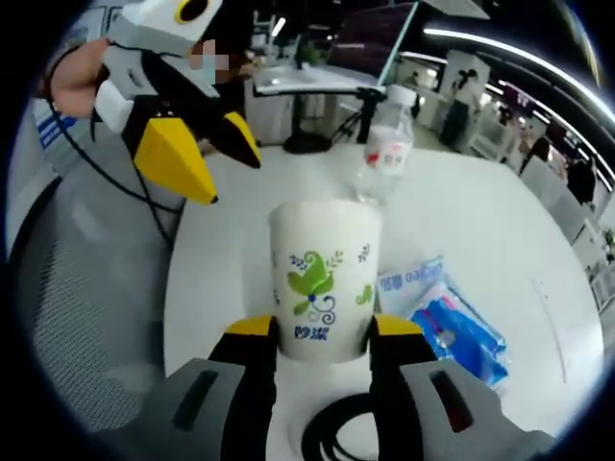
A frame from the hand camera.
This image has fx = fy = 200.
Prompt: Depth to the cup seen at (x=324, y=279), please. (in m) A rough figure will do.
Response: 0.09 m

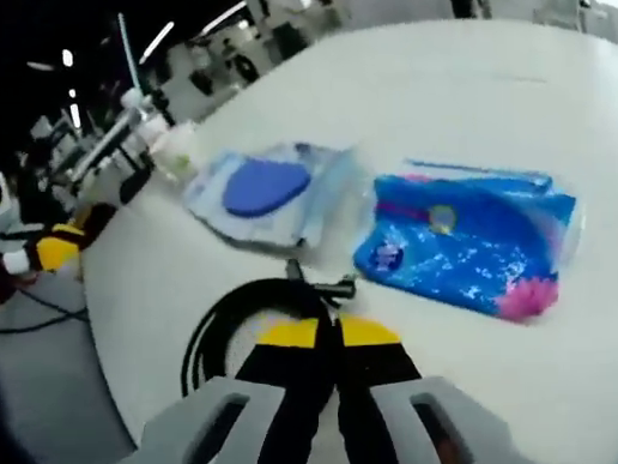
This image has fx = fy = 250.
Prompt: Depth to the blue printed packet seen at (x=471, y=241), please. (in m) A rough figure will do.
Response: 0.13 m

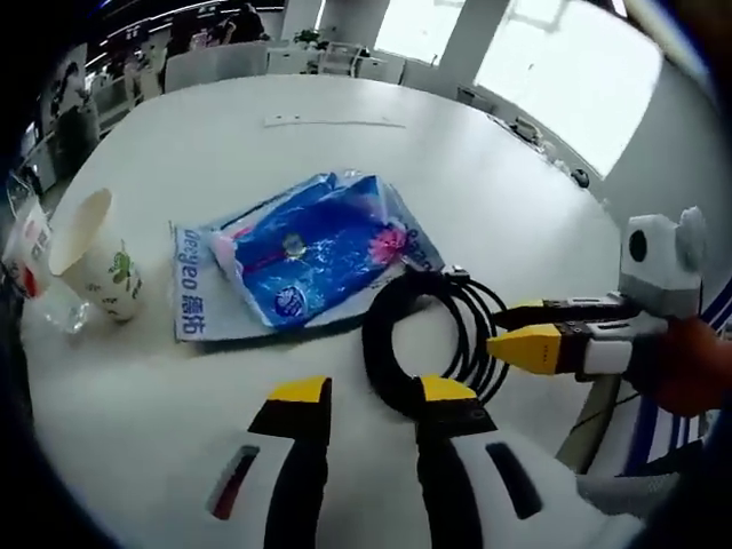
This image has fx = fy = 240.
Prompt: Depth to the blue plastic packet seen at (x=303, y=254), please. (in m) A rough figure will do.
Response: 0.17 m

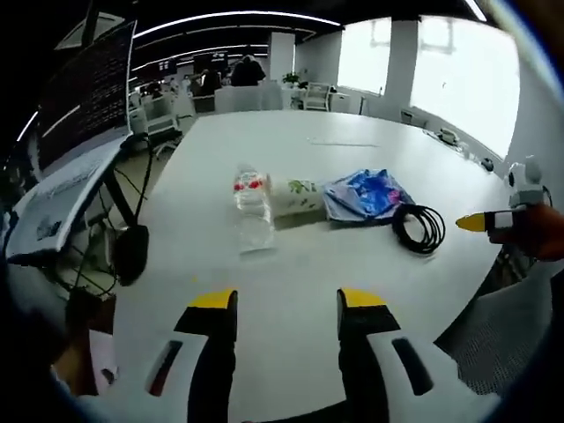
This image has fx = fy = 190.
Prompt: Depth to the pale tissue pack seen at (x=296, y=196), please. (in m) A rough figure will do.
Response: 0.26 m

